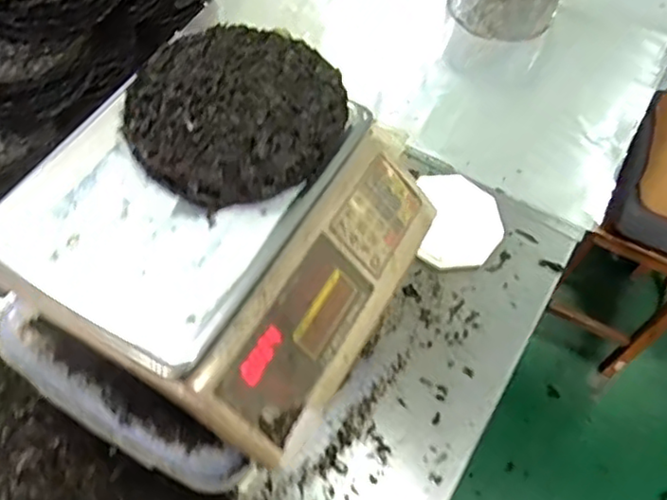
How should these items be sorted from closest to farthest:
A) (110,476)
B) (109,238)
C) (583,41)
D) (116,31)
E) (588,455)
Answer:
(109,238) → (110,476) → (116,31) → (583,41) → (588,455)

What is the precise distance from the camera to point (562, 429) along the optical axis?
1.402 metres

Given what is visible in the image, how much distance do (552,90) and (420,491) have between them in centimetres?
73.6

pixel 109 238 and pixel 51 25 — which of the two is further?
pixel 51 25

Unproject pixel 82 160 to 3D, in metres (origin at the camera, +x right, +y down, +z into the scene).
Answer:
(-0.230, -0.082, 0.590)

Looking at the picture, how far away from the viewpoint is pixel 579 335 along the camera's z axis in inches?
57.51

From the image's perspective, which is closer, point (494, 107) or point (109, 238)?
point (109, 238)

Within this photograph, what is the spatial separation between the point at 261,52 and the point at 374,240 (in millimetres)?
213

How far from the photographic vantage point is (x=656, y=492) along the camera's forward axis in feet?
4.454

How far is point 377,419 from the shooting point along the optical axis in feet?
2.515

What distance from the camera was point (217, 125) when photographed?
0.586m

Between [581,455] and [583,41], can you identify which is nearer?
[583,41]

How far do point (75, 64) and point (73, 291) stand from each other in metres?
0.466

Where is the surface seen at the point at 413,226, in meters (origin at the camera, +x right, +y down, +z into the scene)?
(0.081, -0.024, 0.675)

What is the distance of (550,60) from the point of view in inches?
43.91

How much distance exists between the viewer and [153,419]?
22.98 inches

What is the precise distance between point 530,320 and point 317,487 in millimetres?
342

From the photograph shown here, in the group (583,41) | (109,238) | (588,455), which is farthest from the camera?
(588,455)

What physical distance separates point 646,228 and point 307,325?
77.3 centimetres

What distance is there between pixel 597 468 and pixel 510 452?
0.585 feet

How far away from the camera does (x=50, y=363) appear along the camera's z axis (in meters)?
0.608

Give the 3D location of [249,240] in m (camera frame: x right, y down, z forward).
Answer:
(-0.072, -0.008, 0.555)

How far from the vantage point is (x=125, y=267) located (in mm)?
544
